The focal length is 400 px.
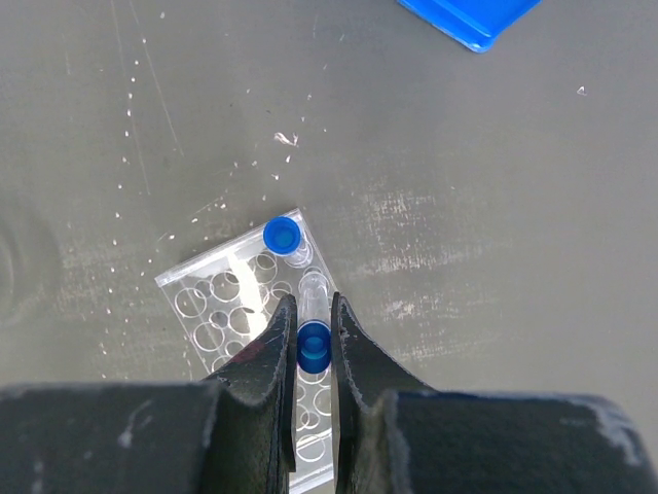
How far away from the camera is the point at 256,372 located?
0.081 meters

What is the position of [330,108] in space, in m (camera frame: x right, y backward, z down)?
(0.001, -0.217, -0.076)

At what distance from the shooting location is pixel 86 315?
0.733 ft

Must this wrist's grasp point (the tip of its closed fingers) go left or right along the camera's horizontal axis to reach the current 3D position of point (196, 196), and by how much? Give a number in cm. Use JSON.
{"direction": "left", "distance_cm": 6.8}

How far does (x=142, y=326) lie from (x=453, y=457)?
0.228 metres

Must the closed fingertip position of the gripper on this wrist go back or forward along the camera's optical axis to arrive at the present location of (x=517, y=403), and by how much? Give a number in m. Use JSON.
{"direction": "back", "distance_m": 0.116}

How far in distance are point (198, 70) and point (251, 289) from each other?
0.120 meters

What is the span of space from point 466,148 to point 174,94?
0.528ft

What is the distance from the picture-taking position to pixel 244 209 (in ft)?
0.725

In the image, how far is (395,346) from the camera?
0.237 metres

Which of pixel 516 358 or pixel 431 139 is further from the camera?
pixel 516 358

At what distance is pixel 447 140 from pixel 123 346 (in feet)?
0.708

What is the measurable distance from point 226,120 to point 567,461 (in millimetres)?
215

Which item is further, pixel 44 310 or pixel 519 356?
pixel 519 356

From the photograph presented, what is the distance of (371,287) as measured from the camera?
0.760 ft

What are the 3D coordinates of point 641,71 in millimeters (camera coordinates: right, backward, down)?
(176, -224, -101)

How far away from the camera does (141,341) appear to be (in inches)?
8.94

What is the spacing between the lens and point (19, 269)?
21.8 centimetres

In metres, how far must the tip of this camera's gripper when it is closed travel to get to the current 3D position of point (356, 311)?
0.087

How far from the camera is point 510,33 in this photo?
0.217m

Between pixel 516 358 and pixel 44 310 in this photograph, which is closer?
pixel 44 310

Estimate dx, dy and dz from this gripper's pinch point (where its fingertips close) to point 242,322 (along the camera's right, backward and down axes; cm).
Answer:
(-4.5, -7.9, 2.1)

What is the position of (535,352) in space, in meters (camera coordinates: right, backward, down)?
(0.125, -0.243, 0.062)

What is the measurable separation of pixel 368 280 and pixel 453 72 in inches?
4.86

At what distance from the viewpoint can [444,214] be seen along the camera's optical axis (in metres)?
0.228
